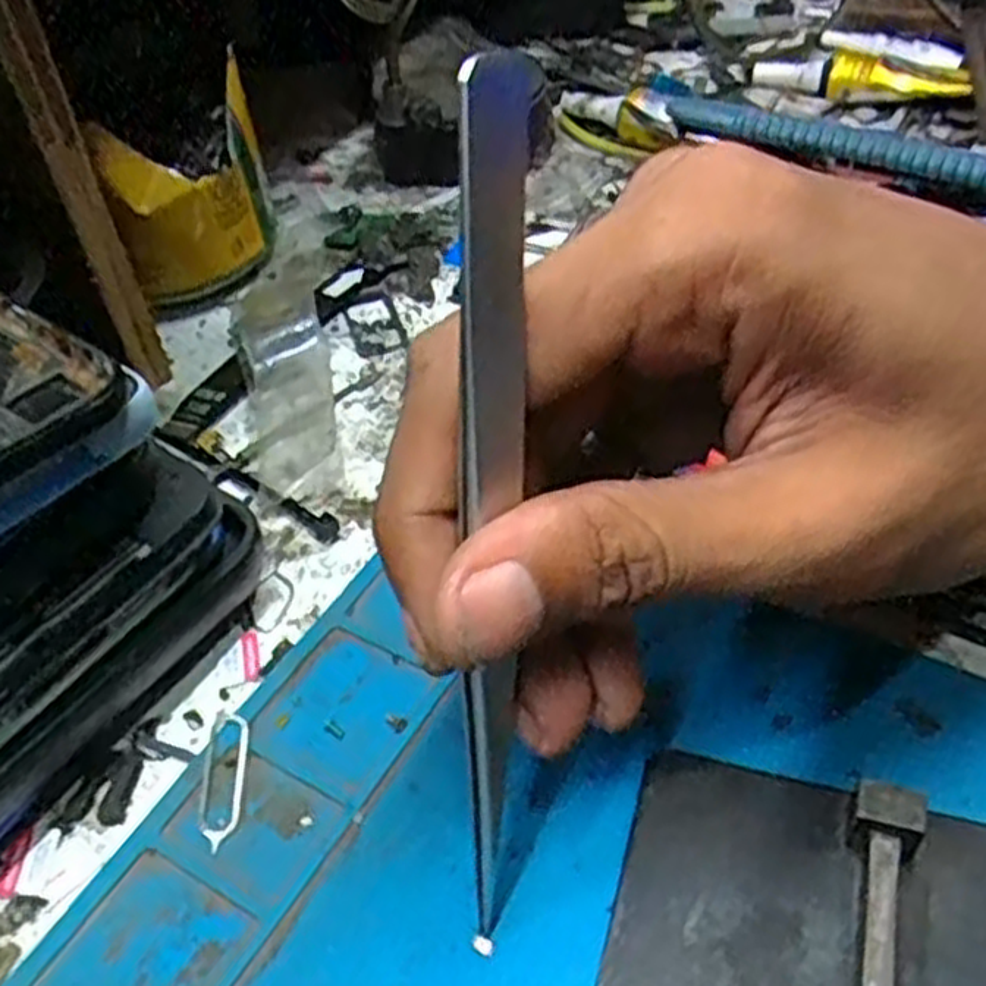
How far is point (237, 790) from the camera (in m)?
0.185
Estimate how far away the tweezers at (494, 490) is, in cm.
14.0
